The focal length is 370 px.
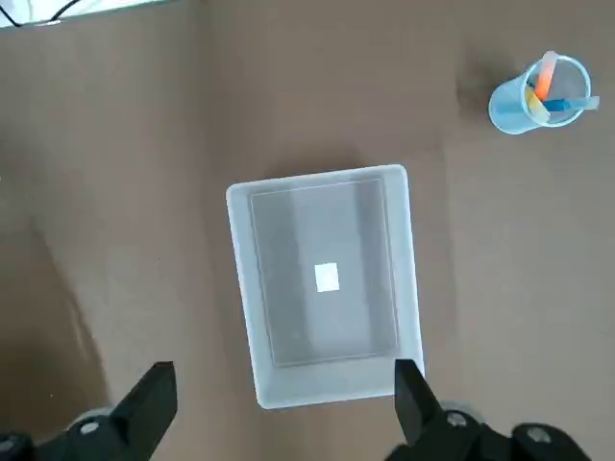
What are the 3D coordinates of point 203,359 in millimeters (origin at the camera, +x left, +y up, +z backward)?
(178, -215, -624)

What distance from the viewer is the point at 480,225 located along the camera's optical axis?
23.26 inches

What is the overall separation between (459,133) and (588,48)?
0.225m

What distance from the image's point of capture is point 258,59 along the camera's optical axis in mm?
565

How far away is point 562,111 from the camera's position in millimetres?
491

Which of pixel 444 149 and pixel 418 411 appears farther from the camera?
pixel 444 149

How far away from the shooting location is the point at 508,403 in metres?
0.625

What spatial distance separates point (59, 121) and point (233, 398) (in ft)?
1.739

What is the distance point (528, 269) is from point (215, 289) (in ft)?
1.668

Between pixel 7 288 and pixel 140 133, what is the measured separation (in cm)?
34.5

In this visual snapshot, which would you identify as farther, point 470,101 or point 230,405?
point 230,405

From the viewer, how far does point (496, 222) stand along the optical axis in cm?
59.0

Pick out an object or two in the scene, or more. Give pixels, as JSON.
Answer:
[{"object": "clear box", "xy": [327, 283]}]

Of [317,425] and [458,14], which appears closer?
[458,14]

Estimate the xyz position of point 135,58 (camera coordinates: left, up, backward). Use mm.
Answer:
(265, 268, -567)

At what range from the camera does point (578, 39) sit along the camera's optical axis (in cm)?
55.6

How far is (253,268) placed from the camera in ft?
1.886

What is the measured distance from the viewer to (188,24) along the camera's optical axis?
1.837ft
